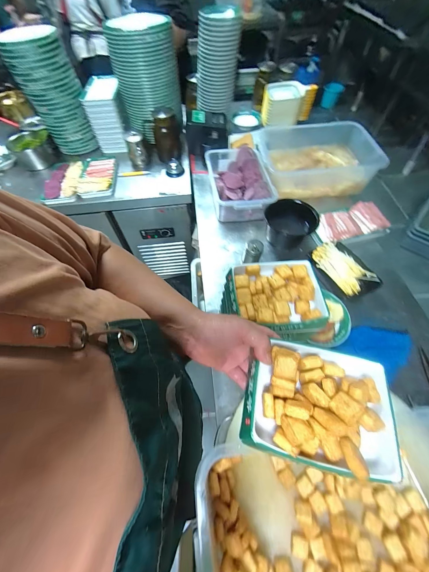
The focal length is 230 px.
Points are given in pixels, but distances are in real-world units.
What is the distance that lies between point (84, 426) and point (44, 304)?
3.78 inches

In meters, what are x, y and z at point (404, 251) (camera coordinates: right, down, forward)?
(1.324, -0.254, 1.674)

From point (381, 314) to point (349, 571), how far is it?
0.514 metres

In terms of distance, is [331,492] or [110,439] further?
[331,492]

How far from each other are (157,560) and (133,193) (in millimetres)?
927

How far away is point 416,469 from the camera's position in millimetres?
460

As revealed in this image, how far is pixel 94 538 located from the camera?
6.11 inches

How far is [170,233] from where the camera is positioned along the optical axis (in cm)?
104.6

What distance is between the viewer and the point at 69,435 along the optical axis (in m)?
0.160

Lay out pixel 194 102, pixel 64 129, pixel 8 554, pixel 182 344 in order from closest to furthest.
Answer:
pixel 8 554
pixel 182 344
pixel 64 129
pixel 194 102

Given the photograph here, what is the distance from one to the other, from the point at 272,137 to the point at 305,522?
1250 mm

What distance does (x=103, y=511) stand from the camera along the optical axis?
16.3cm

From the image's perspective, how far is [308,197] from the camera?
2.955 ft

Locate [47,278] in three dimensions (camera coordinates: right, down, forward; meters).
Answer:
(-0.134, -0.007, 0.174)

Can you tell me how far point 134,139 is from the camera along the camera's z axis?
2.846 feet

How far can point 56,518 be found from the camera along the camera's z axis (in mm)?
146

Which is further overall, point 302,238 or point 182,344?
point 302,238

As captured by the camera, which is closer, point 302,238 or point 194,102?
point 302,238

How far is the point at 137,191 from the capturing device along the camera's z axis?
2.834 ft

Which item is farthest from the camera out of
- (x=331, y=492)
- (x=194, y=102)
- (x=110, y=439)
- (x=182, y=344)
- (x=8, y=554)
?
(x=194, y=102)

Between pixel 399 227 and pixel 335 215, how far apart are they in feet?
4.336

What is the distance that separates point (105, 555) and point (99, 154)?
1232 mm

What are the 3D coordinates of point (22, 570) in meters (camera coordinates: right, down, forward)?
(-0.108, 0.157, 0.129)
